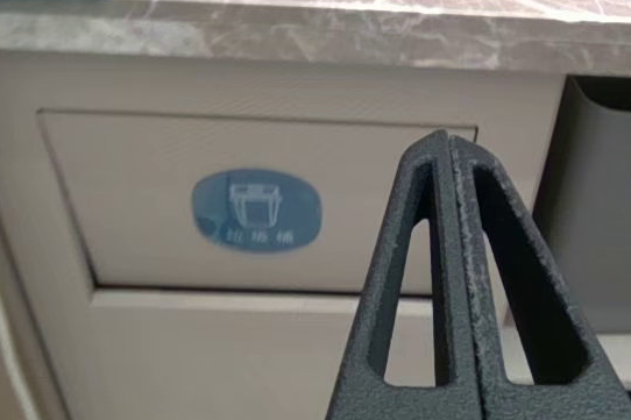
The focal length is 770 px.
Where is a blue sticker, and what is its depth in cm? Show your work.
Position in the image: (256, 207)
Opposite edges: (193, 211), (320, 211)
Size in the image = 320 - 193 = 127 px
Actual size ≈ 9.9 cm
Distance = focal length · actual size / size in the image = 770 · 9.9 / 127 = 60.0 cm
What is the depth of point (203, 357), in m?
0.714
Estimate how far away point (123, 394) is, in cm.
74.9
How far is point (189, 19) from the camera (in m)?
0.436
